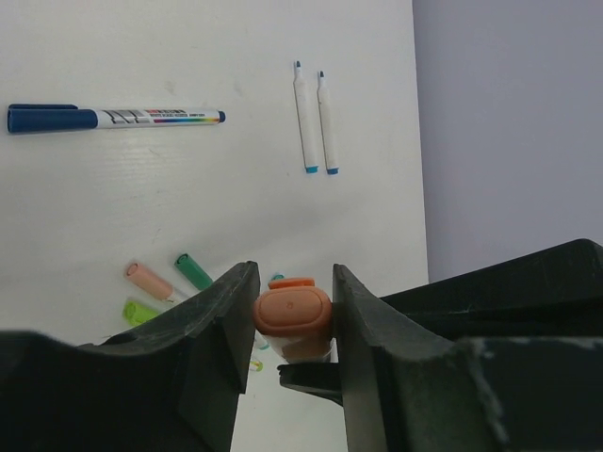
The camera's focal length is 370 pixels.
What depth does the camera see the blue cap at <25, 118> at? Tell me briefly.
Looks like 18.0 cm.
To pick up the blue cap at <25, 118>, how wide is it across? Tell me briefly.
I'd put it at 1.4 cm.
